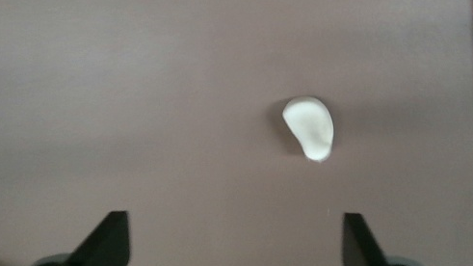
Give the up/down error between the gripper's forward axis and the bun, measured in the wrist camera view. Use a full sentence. For the arm to point straight at the bun, its up/down shift in the gripper's own frame is 10 mm up.
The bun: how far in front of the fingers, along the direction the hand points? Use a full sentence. The forward distance from the fingertips along the gripper's axis to the bun is 208 mm.
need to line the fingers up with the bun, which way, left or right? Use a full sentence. For alignment with the bun, the direction of travel is right.
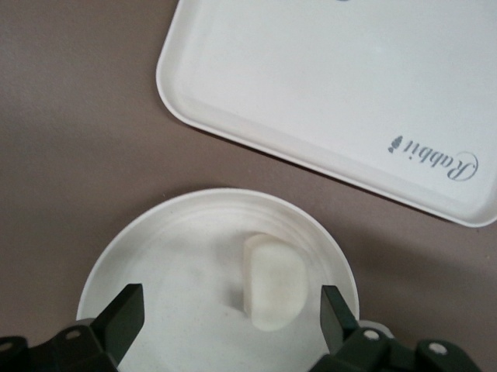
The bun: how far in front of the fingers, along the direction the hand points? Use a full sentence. The forward distance from the fingertips along the gripper's axis to the bun is 53 mm.
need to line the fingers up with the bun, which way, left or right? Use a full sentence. For alignment with the bun, the direction of travel is right.
